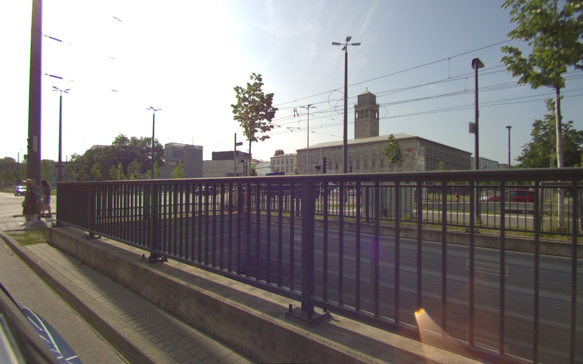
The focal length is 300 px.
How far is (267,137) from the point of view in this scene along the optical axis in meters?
12.9

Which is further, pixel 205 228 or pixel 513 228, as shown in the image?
pixel 205 228

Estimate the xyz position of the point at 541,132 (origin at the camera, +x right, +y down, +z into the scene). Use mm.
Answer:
(15726, -2930, 18731)

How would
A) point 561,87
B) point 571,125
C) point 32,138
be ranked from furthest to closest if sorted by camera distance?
1. point 571,125
2. point 32,138
3. point 561,87

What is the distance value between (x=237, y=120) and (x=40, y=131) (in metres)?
7.92

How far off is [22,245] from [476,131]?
1165 centimetres

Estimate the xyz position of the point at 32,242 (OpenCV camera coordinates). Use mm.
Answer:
(-5980, 1397, 7104)

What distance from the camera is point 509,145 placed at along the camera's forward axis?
61.0 feet

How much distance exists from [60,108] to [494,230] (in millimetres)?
51227

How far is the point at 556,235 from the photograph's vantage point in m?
6.27

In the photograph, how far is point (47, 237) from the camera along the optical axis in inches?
287

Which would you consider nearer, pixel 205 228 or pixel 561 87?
pixel 561 87

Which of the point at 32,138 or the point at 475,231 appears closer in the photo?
the point at 475,231

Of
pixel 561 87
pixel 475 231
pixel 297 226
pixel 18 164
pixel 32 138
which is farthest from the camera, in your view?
pixel 18 164

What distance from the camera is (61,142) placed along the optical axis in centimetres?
4187

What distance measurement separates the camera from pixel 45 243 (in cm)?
681

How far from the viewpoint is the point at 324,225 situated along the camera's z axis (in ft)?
29.0

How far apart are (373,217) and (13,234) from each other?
10.9m

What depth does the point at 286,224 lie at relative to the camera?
32.1ft

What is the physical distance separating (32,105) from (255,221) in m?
10.0

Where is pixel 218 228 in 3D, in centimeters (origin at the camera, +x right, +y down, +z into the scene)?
(-229, 156, 1019)

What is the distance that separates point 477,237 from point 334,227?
3475mm

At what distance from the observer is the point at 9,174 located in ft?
235
